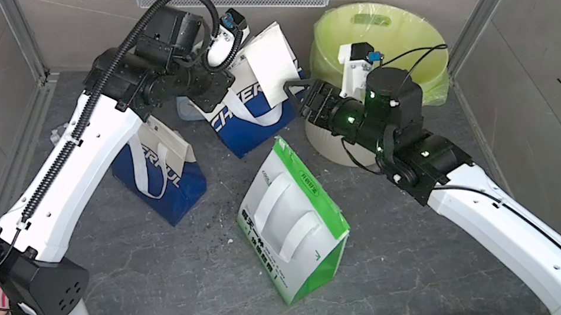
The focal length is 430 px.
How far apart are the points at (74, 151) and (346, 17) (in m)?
0.706
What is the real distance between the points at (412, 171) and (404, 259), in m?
0.446
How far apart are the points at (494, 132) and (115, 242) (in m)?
0.976
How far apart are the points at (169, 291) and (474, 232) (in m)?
0.573
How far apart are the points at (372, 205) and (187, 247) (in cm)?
42.0
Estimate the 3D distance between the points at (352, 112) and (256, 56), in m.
0.182
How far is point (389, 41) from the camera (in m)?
0.976
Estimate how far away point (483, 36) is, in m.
1.138
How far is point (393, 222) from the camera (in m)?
0.938
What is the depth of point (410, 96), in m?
0.535
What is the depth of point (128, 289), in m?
0.849
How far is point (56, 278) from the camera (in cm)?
44.1
